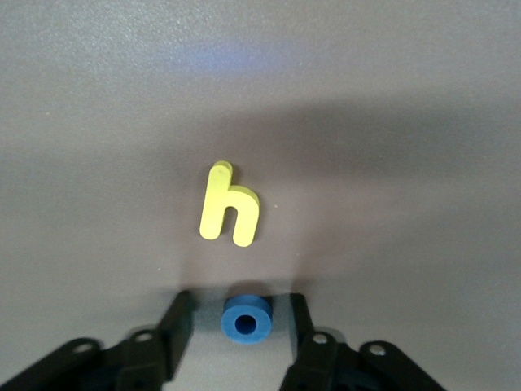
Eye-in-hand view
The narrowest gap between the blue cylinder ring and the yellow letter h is 0.03 metres.
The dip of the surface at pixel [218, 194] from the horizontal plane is 1 degree.
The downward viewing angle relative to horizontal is 70 degrees.
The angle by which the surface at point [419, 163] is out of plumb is 90 degrees.
